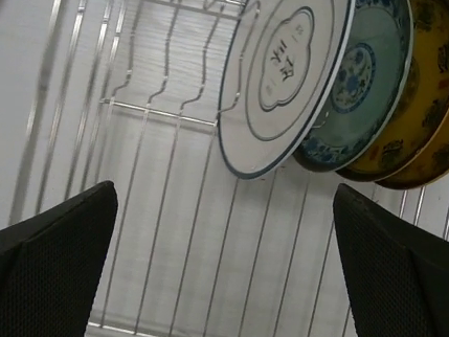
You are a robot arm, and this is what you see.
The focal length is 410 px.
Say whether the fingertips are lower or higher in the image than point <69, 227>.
The fingertips are higher in the image.
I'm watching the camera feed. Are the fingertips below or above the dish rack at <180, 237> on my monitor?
In the image, the fingertips are above the dish rack at <180, 237>.
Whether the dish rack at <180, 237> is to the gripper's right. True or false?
false
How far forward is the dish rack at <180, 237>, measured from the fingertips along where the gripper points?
Around 9.5 cm forward.
